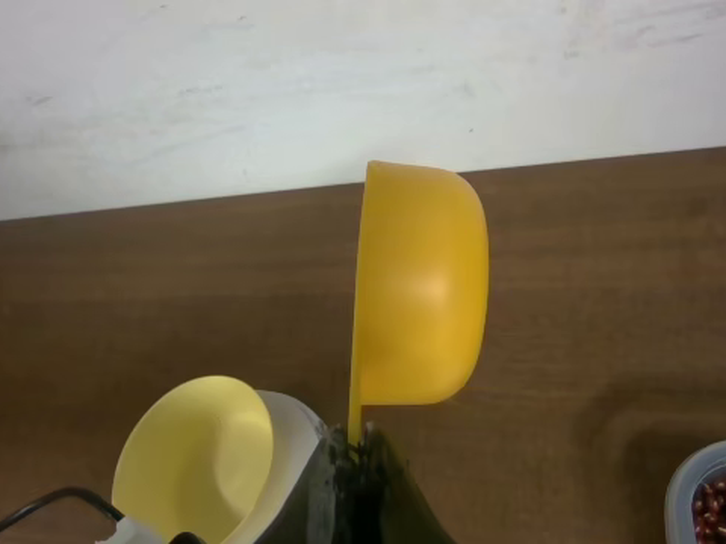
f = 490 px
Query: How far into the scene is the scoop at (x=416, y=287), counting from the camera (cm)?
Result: roughly 9.7 centimeters
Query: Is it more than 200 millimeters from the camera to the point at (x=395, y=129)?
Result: yes
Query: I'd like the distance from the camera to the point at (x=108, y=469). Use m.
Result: roughly 0.438 meters
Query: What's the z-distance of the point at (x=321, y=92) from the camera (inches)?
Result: roughly 18.5 inches
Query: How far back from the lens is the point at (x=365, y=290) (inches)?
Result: roughly 3.8 inches
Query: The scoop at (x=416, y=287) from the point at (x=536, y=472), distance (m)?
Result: roughly 0.291 meters
